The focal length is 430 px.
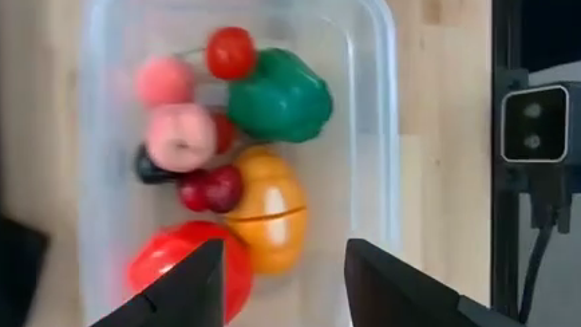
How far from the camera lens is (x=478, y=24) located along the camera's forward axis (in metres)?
0.295

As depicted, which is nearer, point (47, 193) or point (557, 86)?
point (47, 193)

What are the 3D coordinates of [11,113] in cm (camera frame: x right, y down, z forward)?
(-14.5, -2.6, 21.4)

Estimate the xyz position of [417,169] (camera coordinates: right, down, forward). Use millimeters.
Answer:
(79, 4, 280)

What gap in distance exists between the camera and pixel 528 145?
10.62 inches

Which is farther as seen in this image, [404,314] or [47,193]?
[47,193]

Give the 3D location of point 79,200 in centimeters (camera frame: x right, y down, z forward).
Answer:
(-11.3, 2.0, 22.3)

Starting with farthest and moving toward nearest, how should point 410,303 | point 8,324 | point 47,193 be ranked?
point 47,193
point 8,324
point 410,303

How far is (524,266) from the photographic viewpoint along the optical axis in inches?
11.95

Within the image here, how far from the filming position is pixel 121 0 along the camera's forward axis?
155mm

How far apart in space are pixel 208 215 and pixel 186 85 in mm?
72

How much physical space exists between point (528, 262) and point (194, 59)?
10.02 inches

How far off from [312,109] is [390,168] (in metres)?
0.046

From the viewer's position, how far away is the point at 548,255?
32.9 cm

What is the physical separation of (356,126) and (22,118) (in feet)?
0.612

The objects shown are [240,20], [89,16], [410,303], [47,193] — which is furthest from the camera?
[240,20]

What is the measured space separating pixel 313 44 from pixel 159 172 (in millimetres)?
118

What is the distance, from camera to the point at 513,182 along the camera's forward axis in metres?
0.297

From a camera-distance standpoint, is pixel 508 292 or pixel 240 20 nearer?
pixel 240 20

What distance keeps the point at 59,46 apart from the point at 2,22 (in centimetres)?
3.0

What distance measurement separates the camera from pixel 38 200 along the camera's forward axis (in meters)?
0.216

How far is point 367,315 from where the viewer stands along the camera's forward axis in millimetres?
90

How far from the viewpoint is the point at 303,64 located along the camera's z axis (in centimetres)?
21.2
